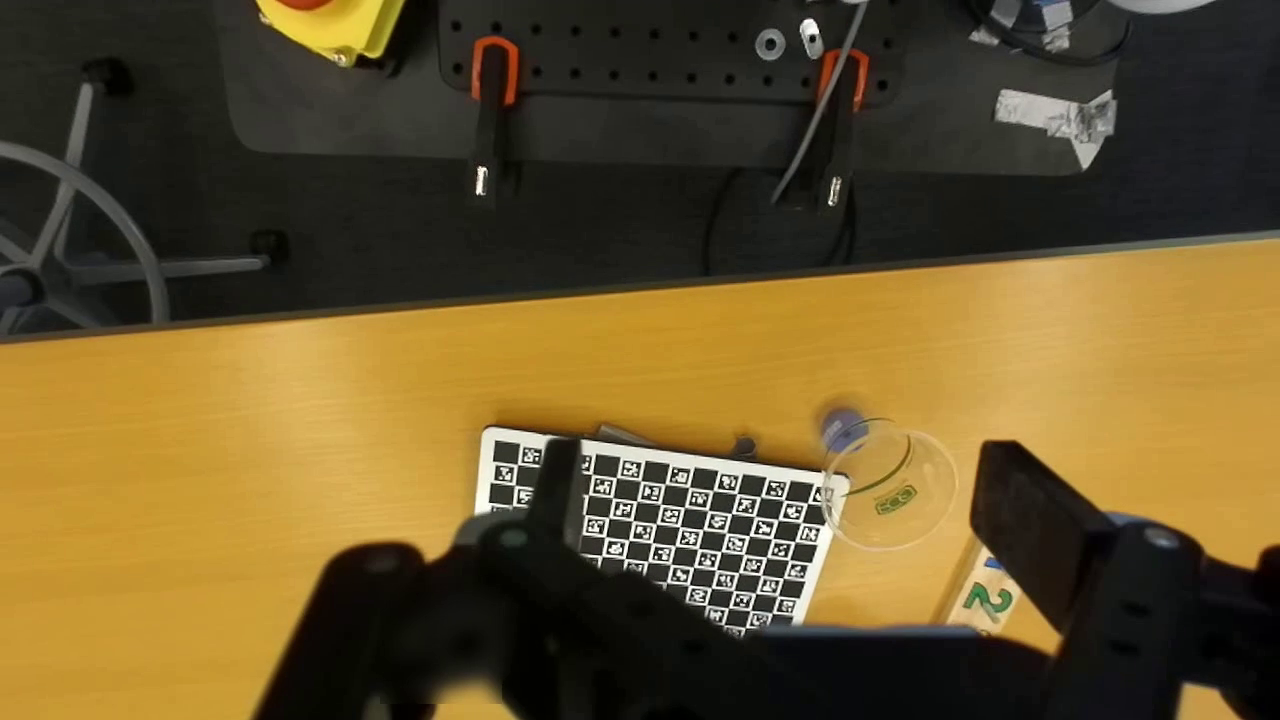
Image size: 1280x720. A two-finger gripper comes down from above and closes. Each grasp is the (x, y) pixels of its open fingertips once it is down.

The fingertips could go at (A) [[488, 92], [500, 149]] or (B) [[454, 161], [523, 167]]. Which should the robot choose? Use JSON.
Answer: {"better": "B", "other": "too_narrow"}

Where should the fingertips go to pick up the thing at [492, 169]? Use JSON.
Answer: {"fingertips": [[466, 117], [522, 125]]}

